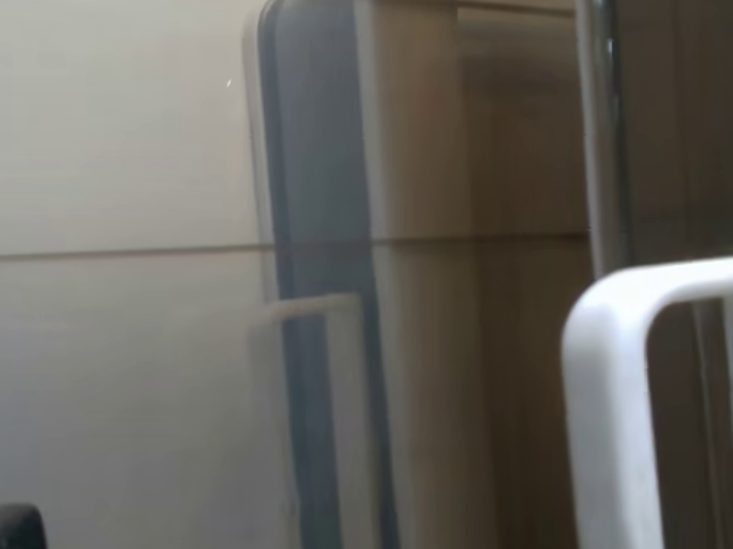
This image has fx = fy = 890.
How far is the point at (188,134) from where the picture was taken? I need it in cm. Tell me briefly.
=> Looking through the camera, the point at (188,134) is about 30.5 centimetres away.
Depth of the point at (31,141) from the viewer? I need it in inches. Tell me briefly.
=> The distance between the lens and the point at (31,141) is 11.2 inches.
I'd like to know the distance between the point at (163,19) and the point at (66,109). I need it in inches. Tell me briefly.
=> A string stretched from the point at (163,19) to the point at (66,109) would measure 1.8 inches.
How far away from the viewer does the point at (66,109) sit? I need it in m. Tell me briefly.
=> In this image, the depth of the point at (66,109) is roughly 0.289 metres.
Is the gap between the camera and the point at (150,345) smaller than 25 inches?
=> yes
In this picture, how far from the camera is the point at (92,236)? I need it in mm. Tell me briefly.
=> The point at (92,236) appears at a camera distance of 292 millimetres.
